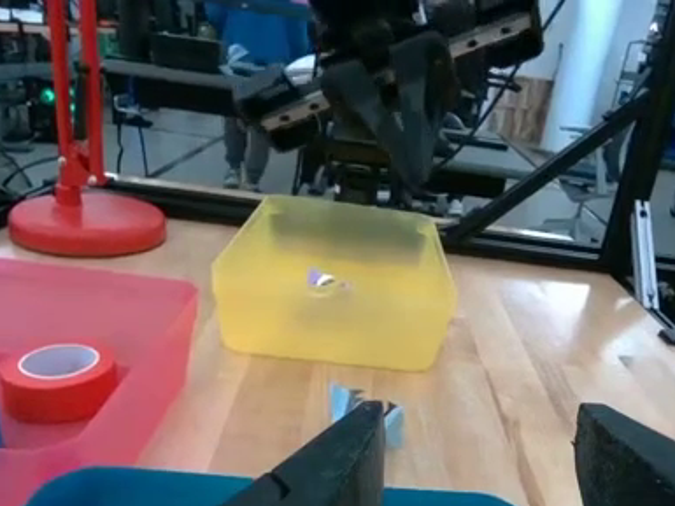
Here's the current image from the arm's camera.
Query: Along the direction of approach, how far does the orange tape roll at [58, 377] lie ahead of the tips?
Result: It's 20.3 centimetres.
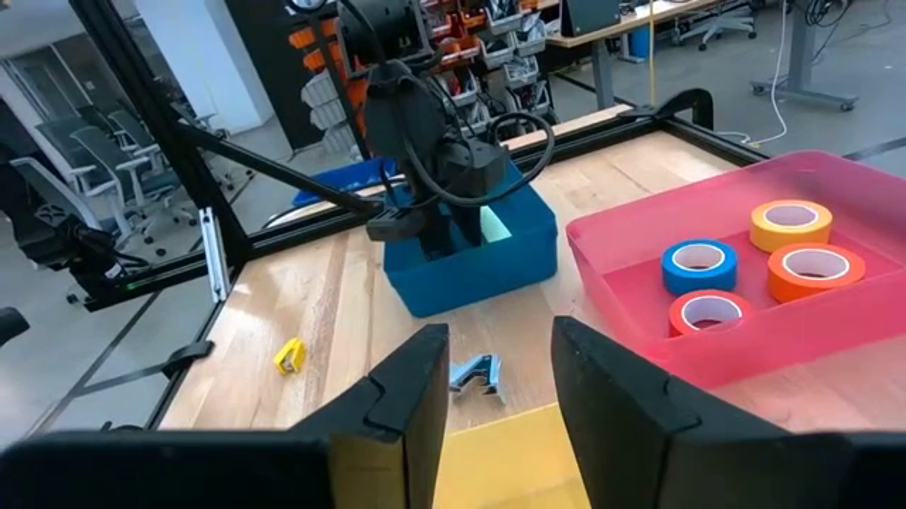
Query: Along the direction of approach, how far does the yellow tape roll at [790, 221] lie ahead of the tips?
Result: It's 31.6 centimetres.
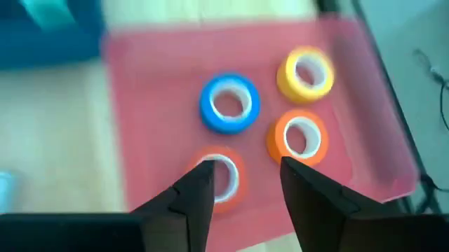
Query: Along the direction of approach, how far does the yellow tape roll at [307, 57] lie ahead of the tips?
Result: It's 17.1 centimetres.
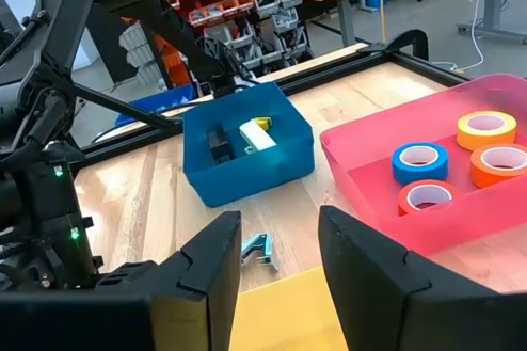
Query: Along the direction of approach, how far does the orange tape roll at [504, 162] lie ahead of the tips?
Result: It's 25.3 centimetres.
